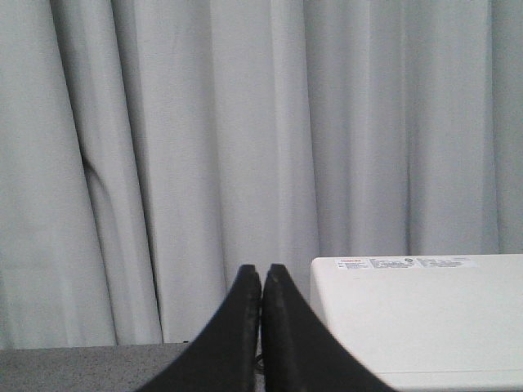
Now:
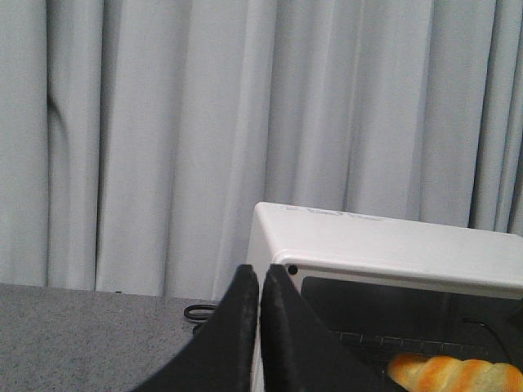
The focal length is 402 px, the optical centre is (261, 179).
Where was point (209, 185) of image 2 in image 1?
[258, 221]
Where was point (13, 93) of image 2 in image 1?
[49, 162]
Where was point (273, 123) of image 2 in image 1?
[317, 145]
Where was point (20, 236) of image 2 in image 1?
[82, 298]
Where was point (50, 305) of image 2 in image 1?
[121, 367]
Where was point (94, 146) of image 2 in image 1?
[136, 202]
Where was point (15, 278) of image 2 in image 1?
[85, 337]
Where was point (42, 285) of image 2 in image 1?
[111, 341]
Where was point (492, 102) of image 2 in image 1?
out of view
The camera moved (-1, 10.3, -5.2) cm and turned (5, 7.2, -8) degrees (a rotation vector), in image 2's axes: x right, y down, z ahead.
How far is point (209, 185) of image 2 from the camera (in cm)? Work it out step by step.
Same point in image 1: (258, 221)
Lens distortion: small
Without the rotation = (258, 221) rotated by (-5, -7.2, 8) degrees = (198, 253)
Disparity in y = 253 − 185 = 68 px
Pixels from centre = 253 − 179 = 74 px
Depth = (focal length × move down − pixels from centre × move ahead) ÷ disparity = (402 × 10.3 − 74 × (-5.2)) ÷ 68 = (4140.6 − (-384.8)) ÷ 68 = 4525.4 ÷ 68 = 66.5 cm
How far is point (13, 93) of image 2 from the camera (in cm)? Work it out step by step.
Same point in image 1: (49, 162)
Lens distortion: small
Without the rotation = (49, 162) rotated by (-5, -7.2, 8) degrees = (-17, 162)
Disparity in y = 162 − 93 = 69 px
Pixels from centre = 162 − 179 = -17 px
Depth = (focal length × move down − pixels from centre × move ahead) ÷ disparity = (402 × 10.3 − (-17) × (-5.2)) ÷ 69 = (4140.6 − 88.4) ÷ 69 = 4052.2 ÷ 69 = 58.7 cm
